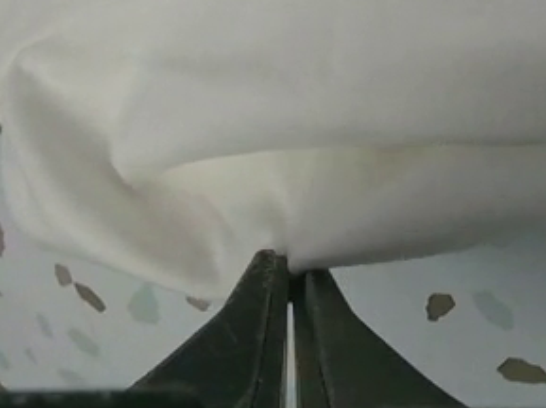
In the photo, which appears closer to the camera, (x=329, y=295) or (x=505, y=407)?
(x=329, y=295)

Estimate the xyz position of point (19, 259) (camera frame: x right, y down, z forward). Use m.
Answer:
(-0.090, 0.020, 0.267)

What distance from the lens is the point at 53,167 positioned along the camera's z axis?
7.34 inches

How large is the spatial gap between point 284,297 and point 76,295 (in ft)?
0.522

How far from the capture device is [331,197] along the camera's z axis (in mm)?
149

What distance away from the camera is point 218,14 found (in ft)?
0.523

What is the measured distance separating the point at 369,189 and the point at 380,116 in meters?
0.015

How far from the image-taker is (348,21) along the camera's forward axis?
143 millimetres

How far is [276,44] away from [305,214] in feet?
0.116

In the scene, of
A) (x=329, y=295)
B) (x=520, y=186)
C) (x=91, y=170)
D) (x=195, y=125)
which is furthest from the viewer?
(x=91, y=170)

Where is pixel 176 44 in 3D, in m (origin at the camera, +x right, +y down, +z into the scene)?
(-0.022, -0.036, 0.167)

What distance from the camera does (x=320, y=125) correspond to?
150 millimetres

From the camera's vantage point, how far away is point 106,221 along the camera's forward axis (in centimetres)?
18.0

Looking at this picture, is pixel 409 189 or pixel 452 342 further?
pixel 452 342

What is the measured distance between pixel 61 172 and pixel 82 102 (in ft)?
0.059

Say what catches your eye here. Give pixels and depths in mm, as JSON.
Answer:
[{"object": "cream hem", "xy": [284, 150], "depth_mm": 156}]

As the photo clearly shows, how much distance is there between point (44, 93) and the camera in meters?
0.192

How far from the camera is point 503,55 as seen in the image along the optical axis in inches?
5.14
